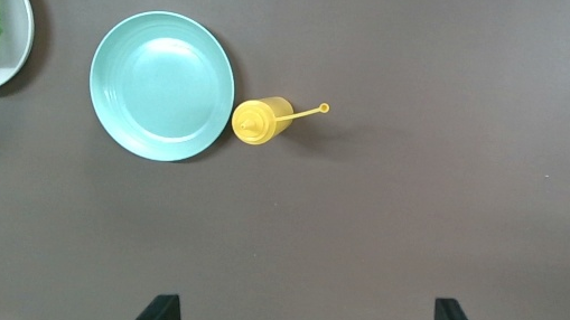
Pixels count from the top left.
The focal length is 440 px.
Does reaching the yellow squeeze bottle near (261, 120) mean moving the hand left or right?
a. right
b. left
b

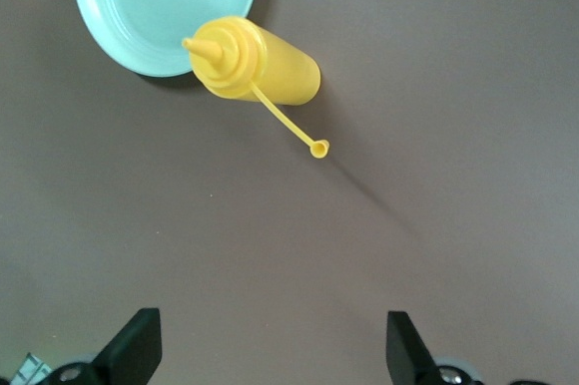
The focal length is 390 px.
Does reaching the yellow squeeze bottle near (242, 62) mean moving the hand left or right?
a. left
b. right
a

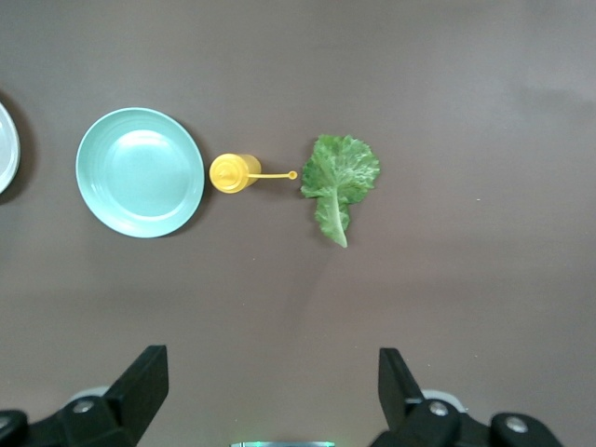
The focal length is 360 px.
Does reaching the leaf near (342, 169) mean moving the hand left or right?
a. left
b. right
b

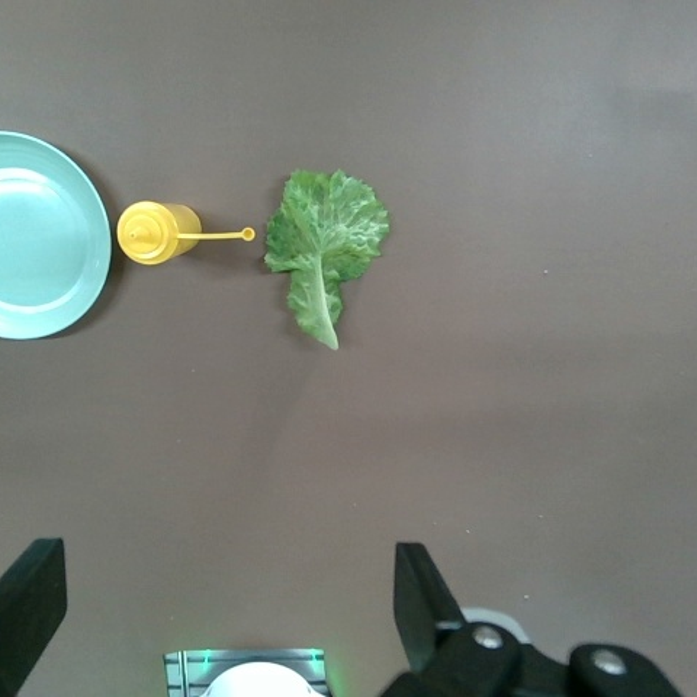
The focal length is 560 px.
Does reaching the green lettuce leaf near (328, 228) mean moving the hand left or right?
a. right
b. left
a

